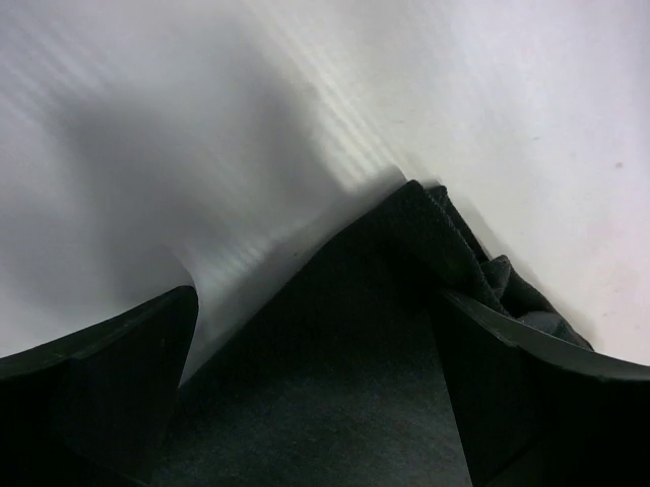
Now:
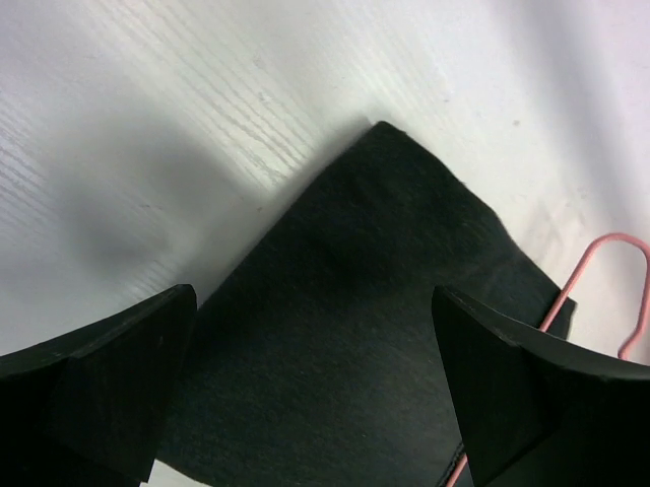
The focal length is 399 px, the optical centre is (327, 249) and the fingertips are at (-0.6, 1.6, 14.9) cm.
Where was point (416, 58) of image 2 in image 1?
[508, 87]
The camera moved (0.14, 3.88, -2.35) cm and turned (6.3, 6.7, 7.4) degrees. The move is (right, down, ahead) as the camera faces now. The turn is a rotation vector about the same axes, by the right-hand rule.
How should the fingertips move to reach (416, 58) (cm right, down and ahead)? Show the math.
In image 1: (508, 87)
Lens distortion: small
Corrected for the turn = (508, 87) rotated by (-6.3, -6.7, -7.4) degrees = (431, 124)
Shift in y = 124 - 58 = 66 px
Pixels from centre = 124 - 249 = -125 px
Depth = (focal length · move down - pixels from centre · move ahead) / shift = (399 · 3.88 - (-125) · (-2.35)) / 66 = (1548.12 - 293.75) / 66 = 1254.37 / 66 = 19.0 cm
Right of the camera ≈ 4.3 cm
Down from the camera ≈ -9.3 cm
From the fingertips = (right, down, depth) - fingertips = (4.3, -9.3, 19.0) - (-0.6, 1.6, 14.9) = (4.9, -10.9, 4.1) cm
Is that point where the fingertips would close? no
